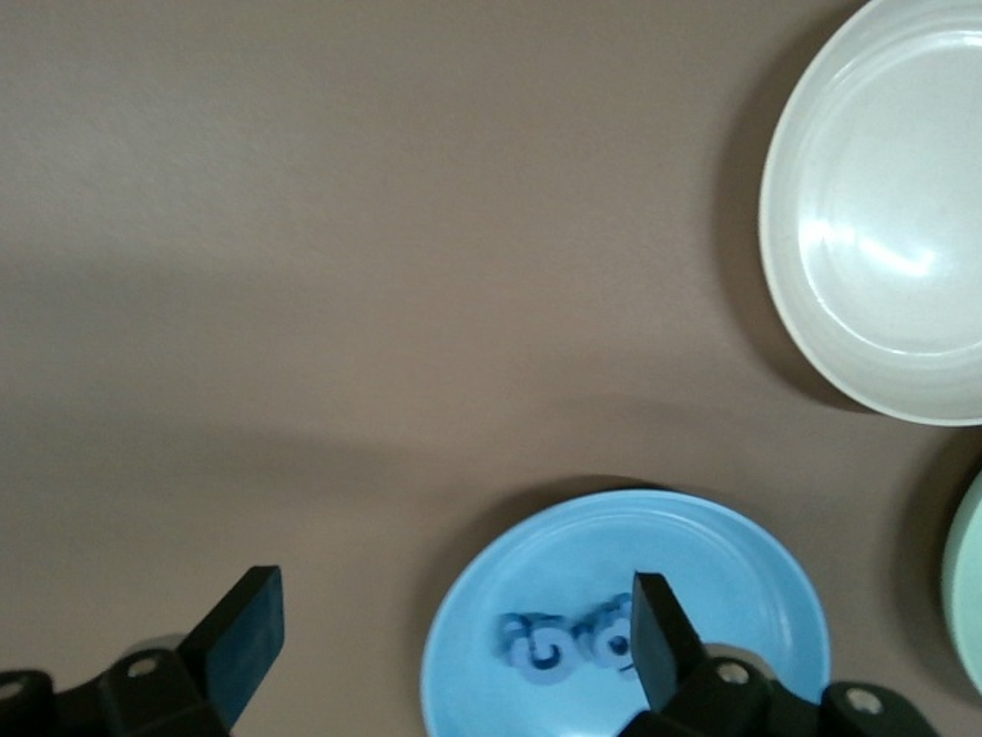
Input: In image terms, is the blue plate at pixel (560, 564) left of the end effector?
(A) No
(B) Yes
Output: (A)
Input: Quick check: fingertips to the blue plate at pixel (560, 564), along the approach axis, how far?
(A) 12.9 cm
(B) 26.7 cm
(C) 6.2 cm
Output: (A)
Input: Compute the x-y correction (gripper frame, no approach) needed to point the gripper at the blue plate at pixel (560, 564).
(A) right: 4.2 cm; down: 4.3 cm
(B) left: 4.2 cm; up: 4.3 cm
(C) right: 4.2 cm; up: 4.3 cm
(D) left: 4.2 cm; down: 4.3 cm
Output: (A)
